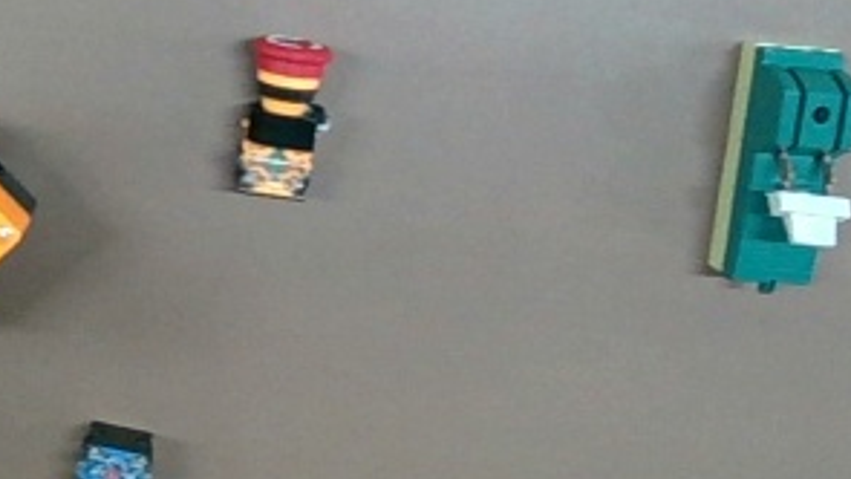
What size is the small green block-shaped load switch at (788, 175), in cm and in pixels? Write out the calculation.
Physical size ≈ 12.1 cm
Edges: (771, 288), (808, 49)
Size in pixels = √((808 - 771)² + (288 - 49)²) = 242 px
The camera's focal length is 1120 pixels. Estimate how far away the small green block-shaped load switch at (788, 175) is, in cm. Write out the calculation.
Depth = focal length × physical size / size in pixels = 1120 × 12.1 / 242 = 56.0 cm
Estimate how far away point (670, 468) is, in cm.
61.1
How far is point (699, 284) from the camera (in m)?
0.591
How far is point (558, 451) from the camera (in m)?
0.603
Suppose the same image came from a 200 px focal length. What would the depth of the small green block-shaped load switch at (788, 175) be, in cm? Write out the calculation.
Depth = focal length × physical size / size in pixels = 200 × 12.1 / 242 = 10.0 cm
